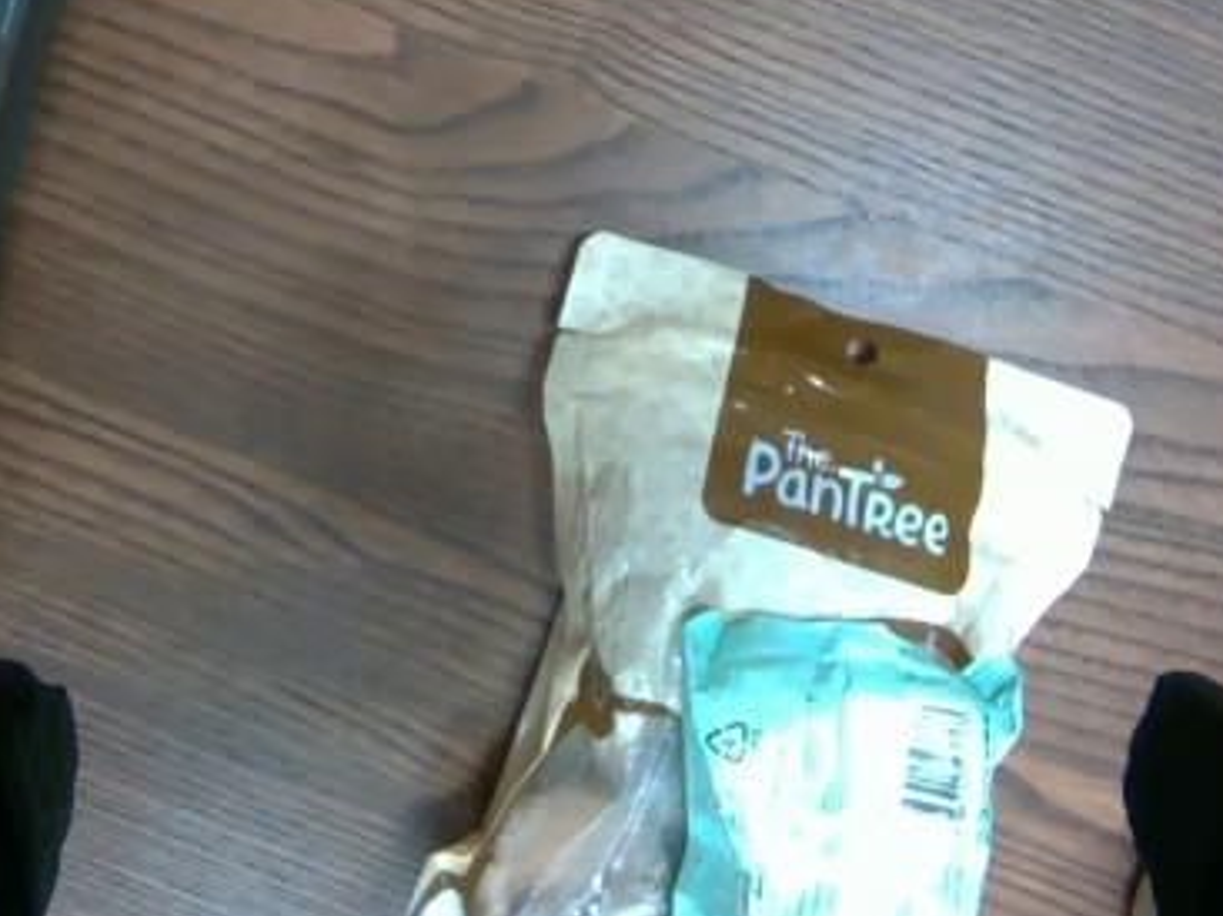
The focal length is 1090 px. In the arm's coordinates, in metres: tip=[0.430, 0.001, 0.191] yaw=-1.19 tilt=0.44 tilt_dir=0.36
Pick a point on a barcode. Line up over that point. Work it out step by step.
Barcode: pixel (943, 730)
Where the gripper would land: (565, 474)
Gap right in the image ≈ 0.085 m
Gap up in the image ≈ -0.052 m
Image right, in the arm's axes = (cos(yaw), sin(yaw)) = (cos(-1.19), sin(-1.19)) = (0.372, -0.928)
Image up, in the arm's axes = (-sin(yaw), cos(yaw)) = (0.928, 0.372)
Move = gap right * image right + gap up * image up = 0.085 * (0.372, -0.928) + (-0.052) * (0.928, 0.372) = (-0.017, -0.098) m
Goal = tip + move = (0.430, 0.001) + (-0.017, -0.098) = (0.413, -0.097) m
Distance to move = sqrt((-0.017)^2 + (-0.098)^2) = 0.099 m
Lined up already (within 0.02 m)? 0.099 >= 0.02, so no
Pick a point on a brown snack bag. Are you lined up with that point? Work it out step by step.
Brown snack bag: pixel (817, 469)
Where the gripper would land: (565, 474)
Gap right in the image ≈ 0.060 m
Gap up in the image ≈ 0.002 m
Image right, in the arm's axes = (cos(yaw), sin(yaw)) = (cos(-1.19), sin(-1.19)) = (0.372, -0.928)
Image up, in the arm's axes = (-sin(yaw), cos(yaw)) = (0.928, 0.372)
Move = gap right * image right + gap up * image up = 0.060 * (0.372, -0.928) + 0.002 * (0.928, 0.372) = (0.024, -0.055) m
Goal = tip + move = (0.430, 0.001) + (0.024, -0.055) = (0.454, -0.054) m
Distance to move = sqrt(0.024^2 + (-0.055)^2) = 0.060 m
Lined up (within 0.02 m)? 0.060 >= 0.02, so no
